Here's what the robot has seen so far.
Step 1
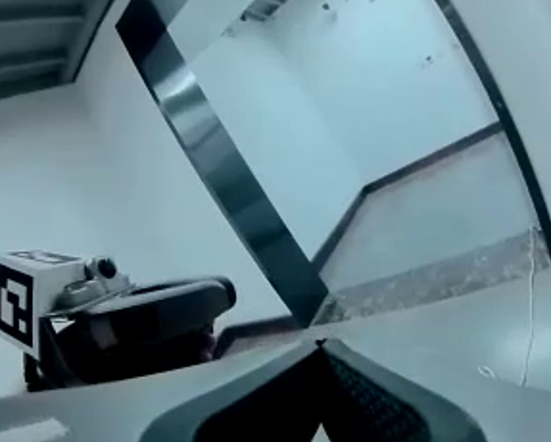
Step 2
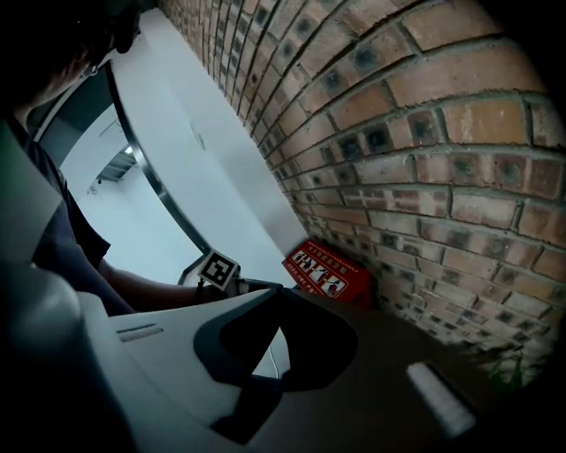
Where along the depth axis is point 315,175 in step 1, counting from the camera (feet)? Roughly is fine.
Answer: 12
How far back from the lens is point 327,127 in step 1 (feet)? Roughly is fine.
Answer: 14
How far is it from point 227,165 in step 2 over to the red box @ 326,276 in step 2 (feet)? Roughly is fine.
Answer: 2
